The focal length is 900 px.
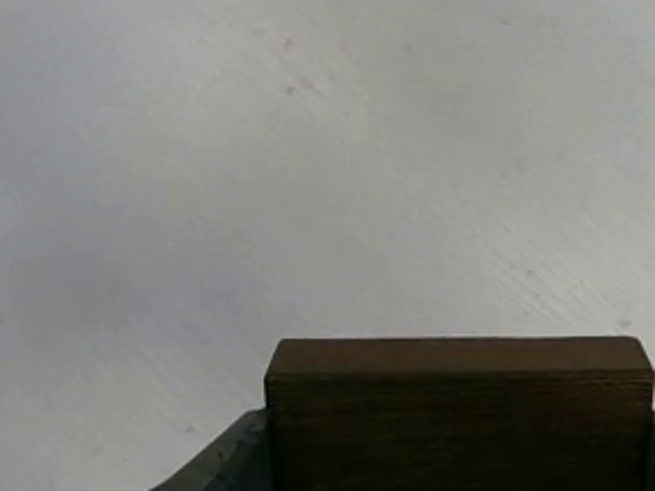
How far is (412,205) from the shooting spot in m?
0.346

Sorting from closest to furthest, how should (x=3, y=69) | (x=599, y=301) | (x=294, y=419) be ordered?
(x=294, y=419), (x=599, y=301), (x=3, y=69)

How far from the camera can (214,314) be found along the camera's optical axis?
0.351 metres

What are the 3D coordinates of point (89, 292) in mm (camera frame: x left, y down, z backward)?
(88, 18, -356)

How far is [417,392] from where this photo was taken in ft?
0.432

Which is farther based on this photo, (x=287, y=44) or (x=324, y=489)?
(x=287, y=44)

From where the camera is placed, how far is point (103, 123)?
36.0 centimetres

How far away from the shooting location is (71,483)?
35.2 cm

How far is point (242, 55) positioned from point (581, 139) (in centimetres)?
13.4

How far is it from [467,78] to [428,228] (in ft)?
0.196

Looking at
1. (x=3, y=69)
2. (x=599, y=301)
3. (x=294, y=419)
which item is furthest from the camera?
(x=3, y=69)

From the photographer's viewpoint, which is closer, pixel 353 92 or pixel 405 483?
pixel 405 483

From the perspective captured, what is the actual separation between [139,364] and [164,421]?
0.024 metres

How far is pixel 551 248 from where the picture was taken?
0.339 meters

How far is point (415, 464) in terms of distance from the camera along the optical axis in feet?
0.441

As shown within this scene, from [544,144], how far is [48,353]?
0.205 metres

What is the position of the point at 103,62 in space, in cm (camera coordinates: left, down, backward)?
(8.3, -6.9, -36.1)

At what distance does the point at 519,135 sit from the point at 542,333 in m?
0.077

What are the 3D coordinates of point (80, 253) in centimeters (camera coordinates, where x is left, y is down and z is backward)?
(9.1, 0.4, -35.8)

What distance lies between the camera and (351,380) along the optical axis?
13.3 cm

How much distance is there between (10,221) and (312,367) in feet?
0.834

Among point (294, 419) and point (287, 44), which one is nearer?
point (294, 419)

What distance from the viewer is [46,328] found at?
0.357 metres
